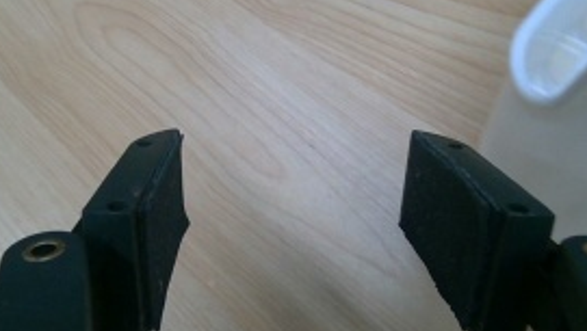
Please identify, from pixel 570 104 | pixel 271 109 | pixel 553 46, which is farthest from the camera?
pixel 271 109

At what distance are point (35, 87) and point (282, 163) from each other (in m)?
0.10

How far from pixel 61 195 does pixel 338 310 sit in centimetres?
9.7

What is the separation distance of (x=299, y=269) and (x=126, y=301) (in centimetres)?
7.4

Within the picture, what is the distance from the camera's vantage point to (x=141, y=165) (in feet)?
0.28

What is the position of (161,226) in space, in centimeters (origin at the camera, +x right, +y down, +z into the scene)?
(-2.3, 1.1, 8.2)

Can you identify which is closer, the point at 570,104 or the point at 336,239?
the point at 570,104

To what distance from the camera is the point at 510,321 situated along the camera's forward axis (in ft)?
0.26

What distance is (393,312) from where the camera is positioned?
0.14 metres

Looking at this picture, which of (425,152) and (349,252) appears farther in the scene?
(349,252)

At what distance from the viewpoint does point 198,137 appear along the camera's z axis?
16.2 centimetres

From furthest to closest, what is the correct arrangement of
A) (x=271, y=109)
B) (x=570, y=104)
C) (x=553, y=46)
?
(x=271, y=109)
(x=553, y=46)
(x=570, y=104)

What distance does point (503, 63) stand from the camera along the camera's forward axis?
0.580 feet

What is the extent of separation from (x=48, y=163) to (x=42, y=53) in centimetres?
5.4

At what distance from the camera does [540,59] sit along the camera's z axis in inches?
5.30

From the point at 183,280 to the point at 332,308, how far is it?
0.04m

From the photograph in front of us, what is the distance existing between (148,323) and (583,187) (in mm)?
98

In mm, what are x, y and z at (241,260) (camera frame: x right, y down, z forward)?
(-16, 29, 142)

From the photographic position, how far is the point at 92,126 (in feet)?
0.54

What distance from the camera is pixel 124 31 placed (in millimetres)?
187

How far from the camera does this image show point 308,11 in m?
0.19

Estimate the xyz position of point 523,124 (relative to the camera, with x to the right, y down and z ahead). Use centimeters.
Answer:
(5.2, -1.0, 11.2)

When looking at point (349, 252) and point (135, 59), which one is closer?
point (349, 252)
